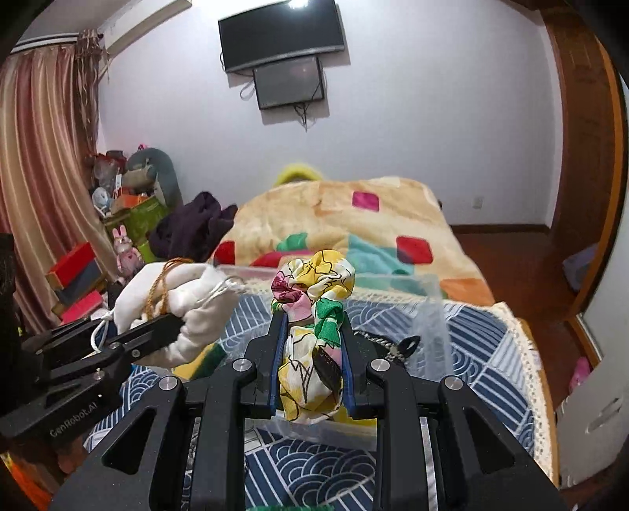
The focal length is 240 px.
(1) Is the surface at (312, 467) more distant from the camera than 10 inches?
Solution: no
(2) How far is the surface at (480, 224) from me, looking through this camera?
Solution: 58.1 inches
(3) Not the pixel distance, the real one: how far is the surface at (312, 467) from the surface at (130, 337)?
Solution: 6.6 inches
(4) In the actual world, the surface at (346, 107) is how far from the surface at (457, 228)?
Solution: 44.6 inches
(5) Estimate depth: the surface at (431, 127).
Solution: 46.9 inches
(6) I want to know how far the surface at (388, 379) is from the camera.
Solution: 2.8 inches
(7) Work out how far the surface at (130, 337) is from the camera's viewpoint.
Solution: 4.3 inches
